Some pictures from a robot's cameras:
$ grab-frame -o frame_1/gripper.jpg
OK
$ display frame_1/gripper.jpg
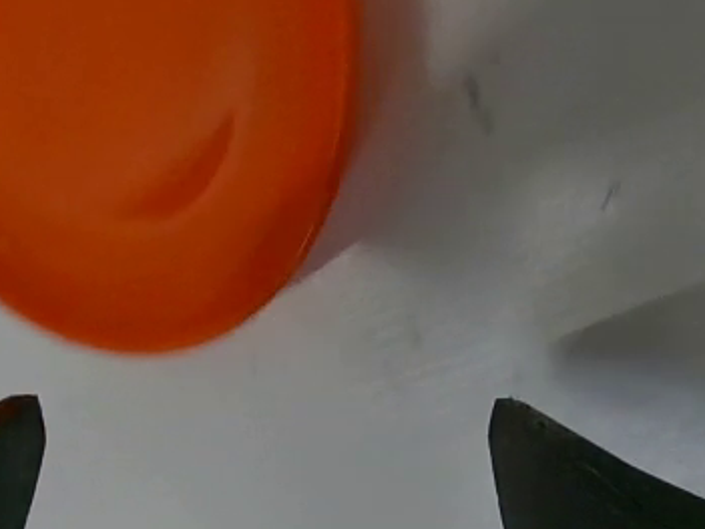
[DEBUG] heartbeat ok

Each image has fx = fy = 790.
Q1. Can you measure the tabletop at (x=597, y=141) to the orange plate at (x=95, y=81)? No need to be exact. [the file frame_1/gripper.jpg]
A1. 11 centimeters.

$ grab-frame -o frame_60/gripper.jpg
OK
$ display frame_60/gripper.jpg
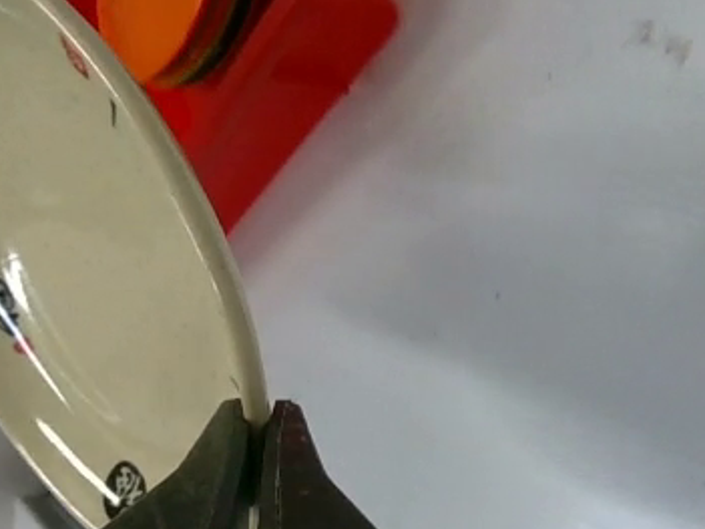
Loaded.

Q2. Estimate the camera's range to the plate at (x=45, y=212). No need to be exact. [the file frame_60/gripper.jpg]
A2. 19 centimeters.

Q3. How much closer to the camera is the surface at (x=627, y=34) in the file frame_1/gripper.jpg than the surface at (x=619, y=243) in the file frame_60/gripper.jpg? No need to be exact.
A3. 17 centimeters.

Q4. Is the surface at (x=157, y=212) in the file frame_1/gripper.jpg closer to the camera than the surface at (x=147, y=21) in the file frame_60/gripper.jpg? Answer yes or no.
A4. Yes.

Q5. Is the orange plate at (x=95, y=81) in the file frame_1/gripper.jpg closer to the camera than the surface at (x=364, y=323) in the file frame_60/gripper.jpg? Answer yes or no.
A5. Yes.

